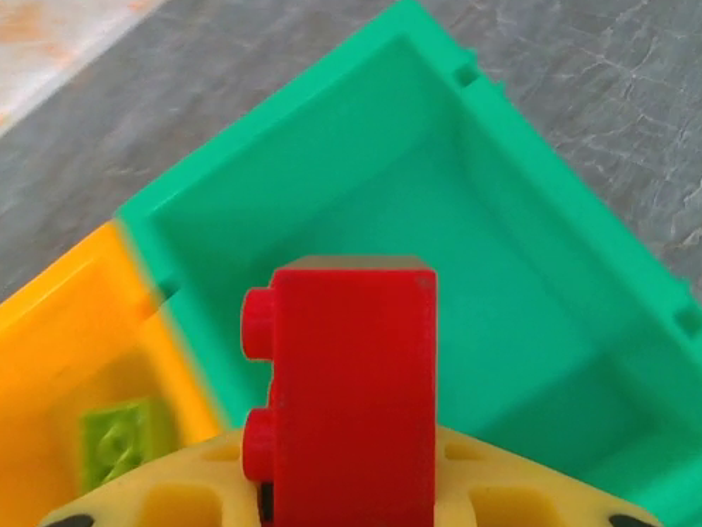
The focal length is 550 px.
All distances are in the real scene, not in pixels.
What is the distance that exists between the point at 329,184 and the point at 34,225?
0.564 feet

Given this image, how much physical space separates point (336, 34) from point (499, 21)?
3.02 inches

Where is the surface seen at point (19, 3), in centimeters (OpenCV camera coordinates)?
(-17.4, -13.6, 28.1)

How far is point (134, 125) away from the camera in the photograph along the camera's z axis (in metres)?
0.285

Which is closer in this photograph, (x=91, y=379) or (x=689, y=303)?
(x=689, y=303)

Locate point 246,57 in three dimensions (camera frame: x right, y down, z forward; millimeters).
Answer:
(-53, -105, 276)

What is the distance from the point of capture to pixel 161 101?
0.284 metres

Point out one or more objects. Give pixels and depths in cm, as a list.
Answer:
- red brick (349, 406): 6.2 cm
- green bin (483, 264): 22.5 cm
- lime brick (119, 442): 22.8 cm

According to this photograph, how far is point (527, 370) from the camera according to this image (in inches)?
8.41

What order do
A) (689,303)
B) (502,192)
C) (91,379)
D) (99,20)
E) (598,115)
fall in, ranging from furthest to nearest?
(99,20) > (91,379) > (598,115) > (502,192) > (689,303)

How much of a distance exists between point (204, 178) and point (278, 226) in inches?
2.18

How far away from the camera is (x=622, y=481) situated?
0.174 m

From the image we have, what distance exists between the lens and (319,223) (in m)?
0.242

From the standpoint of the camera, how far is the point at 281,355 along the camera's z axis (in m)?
0.062

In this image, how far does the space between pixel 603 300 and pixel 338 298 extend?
0.426 feet

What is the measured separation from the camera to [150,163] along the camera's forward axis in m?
0.278

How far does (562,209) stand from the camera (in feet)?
0.485

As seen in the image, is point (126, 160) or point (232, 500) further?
point (126, 160)
